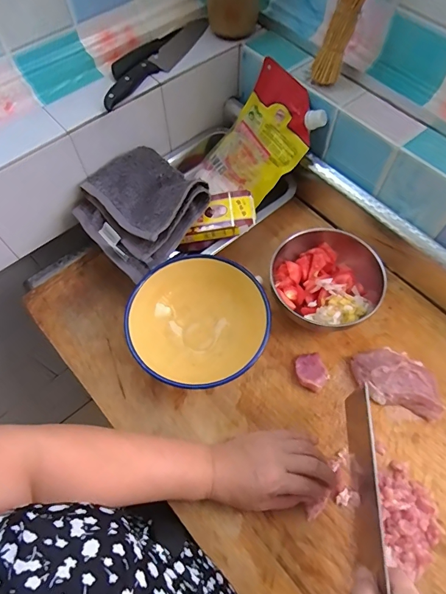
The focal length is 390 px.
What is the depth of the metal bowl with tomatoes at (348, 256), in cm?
54.7
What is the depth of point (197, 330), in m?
0.477
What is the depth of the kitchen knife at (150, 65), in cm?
55.0
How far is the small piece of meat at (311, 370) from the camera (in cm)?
50.9
